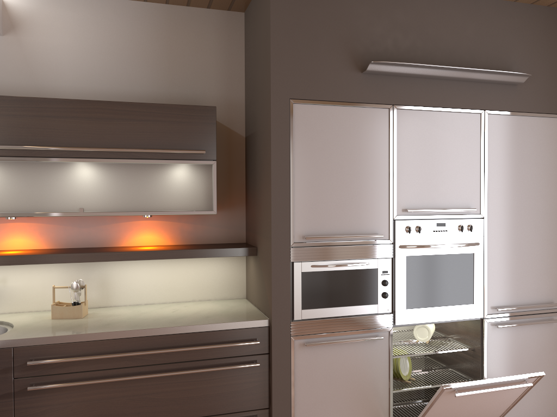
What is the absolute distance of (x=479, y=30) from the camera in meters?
2.80

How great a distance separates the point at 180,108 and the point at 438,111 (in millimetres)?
1442

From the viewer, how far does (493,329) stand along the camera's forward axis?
113 inches

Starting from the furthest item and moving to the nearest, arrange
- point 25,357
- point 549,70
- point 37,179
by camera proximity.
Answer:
point 549,70 → point 37,179 → point 25,357

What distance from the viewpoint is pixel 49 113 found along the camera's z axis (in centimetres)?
242

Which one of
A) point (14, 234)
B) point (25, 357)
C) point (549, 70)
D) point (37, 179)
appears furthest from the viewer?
point (549, 70)

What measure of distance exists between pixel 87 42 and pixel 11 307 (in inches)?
60.9

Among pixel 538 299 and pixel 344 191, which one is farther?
pixel 538 299

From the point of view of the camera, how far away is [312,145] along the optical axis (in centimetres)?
253

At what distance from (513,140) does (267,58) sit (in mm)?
1559

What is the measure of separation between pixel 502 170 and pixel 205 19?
2.01 m

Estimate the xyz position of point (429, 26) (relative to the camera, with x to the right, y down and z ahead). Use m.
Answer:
(0.85, -1.02, 2.70)

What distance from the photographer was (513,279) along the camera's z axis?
2.91m

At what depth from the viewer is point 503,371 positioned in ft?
9.51

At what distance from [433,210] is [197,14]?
1823 millimetres

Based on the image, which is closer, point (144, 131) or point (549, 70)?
point (144, 131)

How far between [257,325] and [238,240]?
69 centimetres

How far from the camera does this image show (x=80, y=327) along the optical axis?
7.76ft

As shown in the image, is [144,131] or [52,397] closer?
[52,397]

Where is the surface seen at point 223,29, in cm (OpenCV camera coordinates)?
(-34, -111, 298)

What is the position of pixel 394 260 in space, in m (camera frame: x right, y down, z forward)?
(0.64, 0.29, 2.68)

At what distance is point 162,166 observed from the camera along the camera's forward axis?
8.49 ft

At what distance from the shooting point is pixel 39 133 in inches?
94.9
